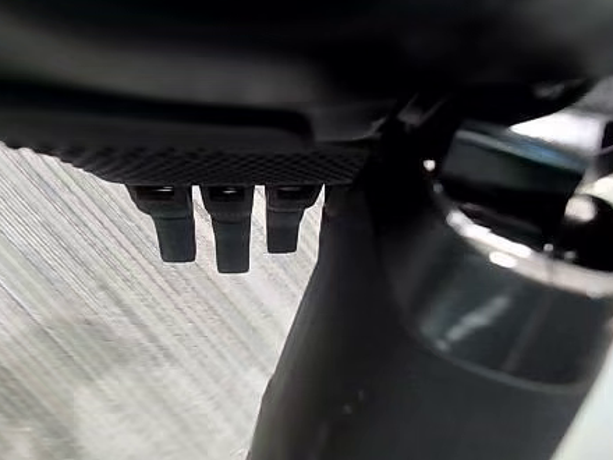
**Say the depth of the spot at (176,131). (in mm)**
61 millimetres

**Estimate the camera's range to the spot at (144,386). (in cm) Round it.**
43 centimetres

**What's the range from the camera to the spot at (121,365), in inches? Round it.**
17 inches

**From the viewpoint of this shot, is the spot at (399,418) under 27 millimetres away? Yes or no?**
no

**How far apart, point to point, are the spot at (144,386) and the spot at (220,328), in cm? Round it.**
11 centimetres

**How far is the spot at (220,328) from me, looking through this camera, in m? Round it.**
0.50 metres

